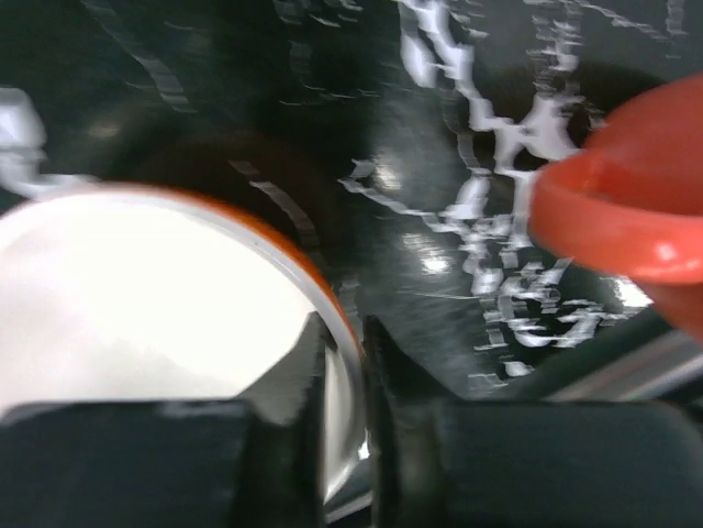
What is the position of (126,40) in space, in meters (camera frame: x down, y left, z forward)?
(-0.071, 0.072, 0.133)

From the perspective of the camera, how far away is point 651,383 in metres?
0.207

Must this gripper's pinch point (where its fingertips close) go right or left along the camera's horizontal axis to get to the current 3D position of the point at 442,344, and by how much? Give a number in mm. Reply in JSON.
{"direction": "right", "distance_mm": 40}

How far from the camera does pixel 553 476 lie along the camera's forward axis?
0.031 m

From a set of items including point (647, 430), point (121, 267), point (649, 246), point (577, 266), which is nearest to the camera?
point (647, 430)

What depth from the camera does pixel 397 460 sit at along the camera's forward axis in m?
0.067

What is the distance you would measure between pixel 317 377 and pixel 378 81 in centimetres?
10.2

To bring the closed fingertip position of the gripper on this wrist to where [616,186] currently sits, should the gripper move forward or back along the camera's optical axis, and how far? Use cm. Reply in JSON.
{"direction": "back", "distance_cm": 2.3}

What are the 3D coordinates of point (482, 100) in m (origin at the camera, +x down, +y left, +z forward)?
(-0.058, -0.044, 0.149)

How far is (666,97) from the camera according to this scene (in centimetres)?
12.4

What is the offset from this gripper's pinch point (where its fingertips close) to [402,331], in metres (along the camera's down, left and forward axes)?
(0.008, -0.022, 0.035)

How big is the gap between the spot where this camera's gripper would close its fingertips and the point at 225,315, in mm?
44

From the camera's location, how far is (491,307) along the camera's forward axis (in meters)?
0.183

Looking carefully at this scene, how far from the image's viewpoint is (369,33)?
0.138 m

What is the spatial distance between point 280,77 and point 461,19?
0.062 meters

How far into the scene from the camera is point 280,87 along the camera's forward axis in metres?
0.142

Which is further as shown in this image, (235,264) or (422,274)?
(422,274)

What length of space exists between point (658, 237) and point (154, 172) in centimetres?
14.8

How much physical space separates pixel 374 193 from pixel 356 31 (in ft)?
0.175

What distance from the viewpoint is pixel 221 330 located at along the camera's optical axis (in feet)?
0.501

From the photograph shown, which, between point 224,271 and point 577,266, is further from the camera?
point 577,266

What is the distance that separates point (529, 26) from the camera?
5.54 inches

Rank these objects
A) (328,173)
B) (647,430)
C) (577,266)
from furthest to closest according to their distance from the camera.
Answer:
1. (577,266)
2. (328,173)
3. (647,430)

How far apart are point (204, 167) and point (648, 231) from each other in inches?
5.21

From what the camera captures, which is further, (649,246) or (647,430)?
(649,246)

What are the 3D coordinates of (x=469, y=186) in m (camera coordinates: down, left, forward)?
(-0.031, -0.043, 0.161)

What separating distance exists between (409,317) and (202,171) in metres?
0.099
